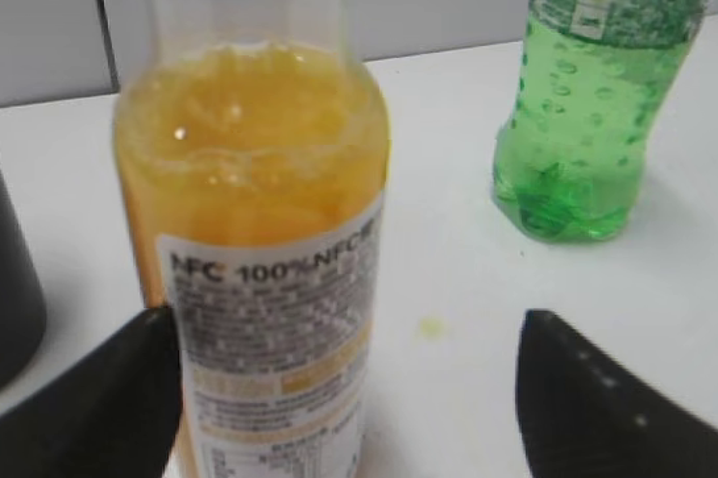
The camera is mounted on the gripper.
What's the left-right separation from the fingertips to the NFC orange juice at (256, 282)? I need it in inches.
0.6 inches to the left or so.
